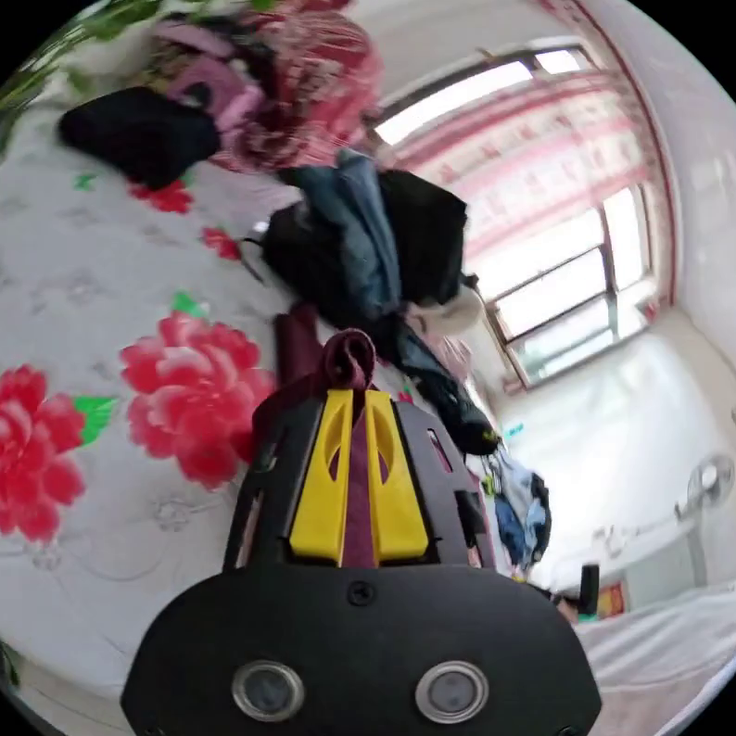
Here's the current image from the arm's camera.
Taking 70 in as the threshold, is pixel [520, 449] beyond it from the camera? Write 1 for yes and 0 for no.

1

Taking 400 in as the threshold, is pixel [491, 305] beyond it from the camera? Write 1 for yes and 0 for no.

0

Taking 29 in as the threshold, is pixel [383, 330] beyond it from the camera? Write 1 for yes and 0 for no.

1

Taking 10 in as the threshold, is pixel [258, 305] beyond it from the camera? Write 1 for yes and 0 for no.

1

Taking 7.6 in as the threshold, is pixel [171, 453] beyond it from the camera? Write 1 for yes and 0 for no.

1

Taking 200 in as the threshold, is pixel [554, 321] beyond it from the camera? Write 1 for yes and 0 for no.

0

